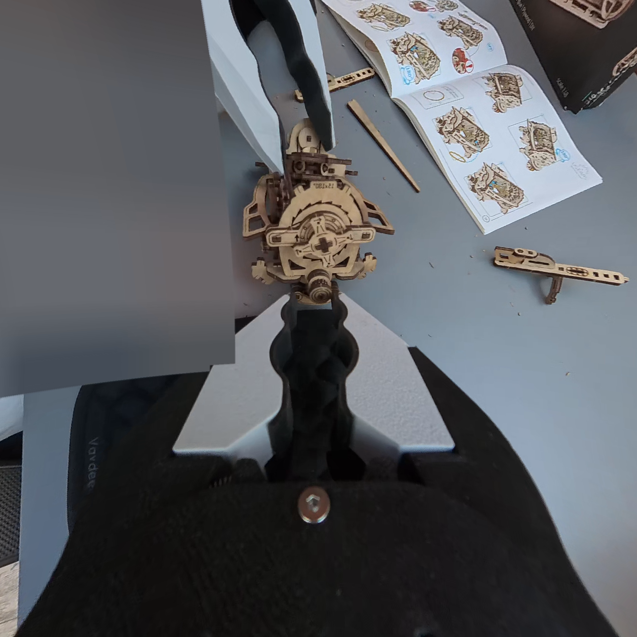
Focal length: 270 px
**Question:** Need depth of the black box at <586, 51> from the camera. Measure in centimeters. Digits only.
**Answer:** 24.0

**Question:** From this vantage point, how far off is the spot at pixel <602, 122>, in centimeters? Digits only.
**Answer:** 26.5

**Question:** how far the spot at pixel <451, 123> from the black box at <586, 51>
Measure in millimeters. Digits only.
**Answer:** 141

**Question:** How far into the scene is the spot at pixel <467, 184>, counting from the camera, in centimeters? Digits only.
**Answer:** 22.5

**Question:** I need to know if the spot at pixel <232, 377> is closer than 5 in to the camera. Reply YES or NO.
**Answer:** YES

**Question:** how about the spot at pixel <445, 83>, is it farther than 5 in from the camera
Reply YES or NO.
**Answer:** YES

